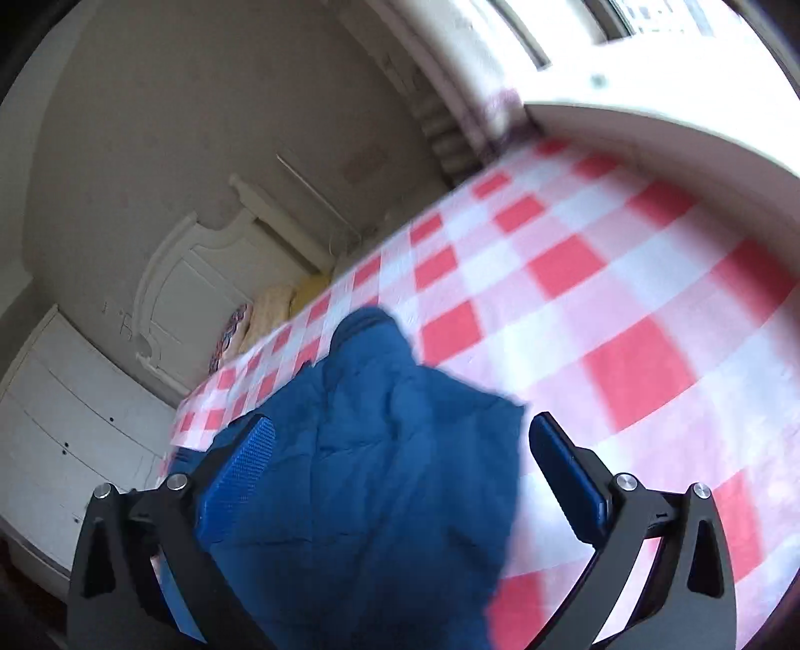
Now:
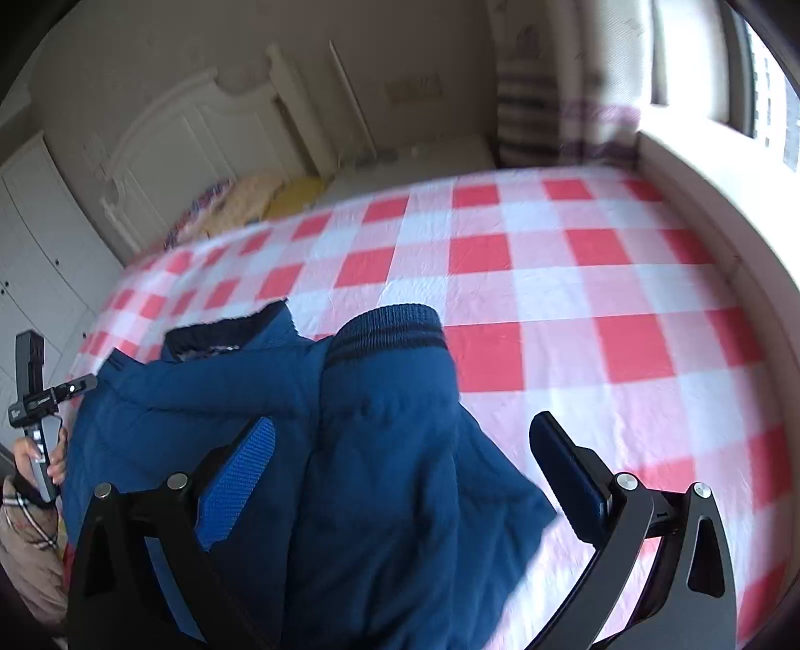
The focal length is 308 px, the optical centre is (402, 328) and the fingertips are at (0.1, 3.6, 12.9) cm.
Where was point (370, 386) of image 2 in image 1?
[345, 361]
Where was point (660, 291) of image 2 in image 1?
[577, 214]
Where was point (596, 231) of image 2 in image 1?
[516, 203]
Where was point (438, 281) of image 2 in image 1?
[411, 301]
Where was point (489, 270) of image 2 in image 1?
[444, 275]
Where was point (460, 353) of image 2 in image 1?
[433, 339]
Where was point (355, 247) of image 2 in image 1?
[352, 307]
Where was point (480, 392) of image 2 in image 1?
[453, 356]
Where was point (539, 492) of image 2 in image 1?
[506, 398]
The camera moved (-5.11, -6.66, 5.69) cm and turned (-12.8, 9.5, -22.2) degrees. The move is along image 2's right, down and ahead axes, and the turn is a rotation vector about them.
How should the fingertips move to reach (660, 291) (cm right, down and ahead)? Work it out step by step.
Match in image 1: (577, 214)
Lens distortion: too large to triangulate
Depth by eye ≈ 18.7 cm
Right of the camera ≈ 21.4 cm
Down from the camera ≈ -3.1 cm
Offset = (right, down, depth) − fingertips = (21.4, -3.1, 18.7) − (0.1, 3.6, 12.9) = (21.3, -6.7, 5.8) cm
If I closed now, would that point be between the fingertips? no
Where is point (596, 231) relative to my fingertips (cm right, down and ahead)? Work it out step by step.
Match in image 1: (516, 203)
Lens distortion: too large to triangulate
Depth by eye ≈ 24.8 cm
Right of the camera ≈ 19.0 cm
Down from the camera ≈ -9.5 cm
Offset = (right, down, depth) − fingertips = (19.0, -9.5, 24.8) − (0.1, 3.6, 12.9) = (18.9, -13.1, 11.9) cm
If I closed now, would that point be between the fingertips? no
